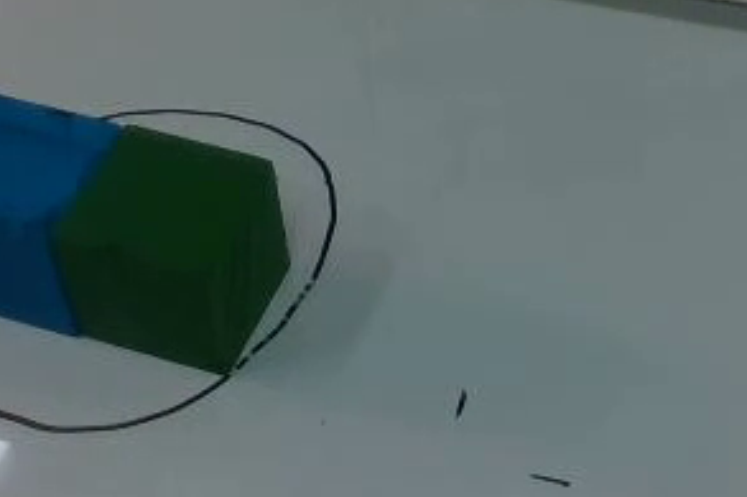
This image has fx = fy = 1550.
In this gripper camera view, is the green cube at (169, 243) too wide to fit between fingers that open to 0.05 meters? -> Yes
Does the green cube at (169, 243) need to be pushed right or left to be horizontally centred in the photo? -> right
